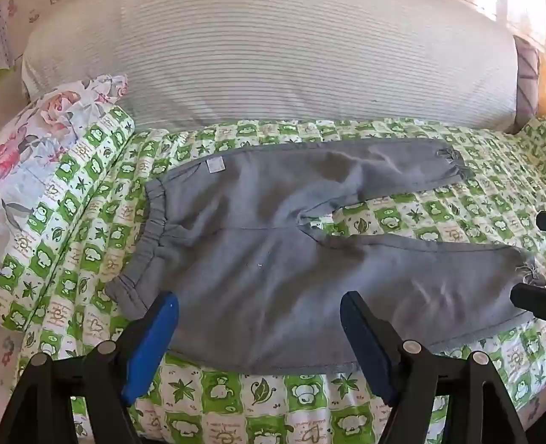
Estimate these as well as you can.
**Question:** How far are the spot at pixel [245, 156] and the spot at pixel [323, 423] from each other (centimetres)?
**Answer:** 38 cm

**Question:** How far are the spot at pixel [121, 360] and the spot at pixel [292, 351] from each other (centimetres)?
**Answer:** 20 cm

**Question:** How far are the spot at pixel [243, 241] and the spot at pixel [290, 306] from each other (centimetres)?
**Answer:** 10 cm

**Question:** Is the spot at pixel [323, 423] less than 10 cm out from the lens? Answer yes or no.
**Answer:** no

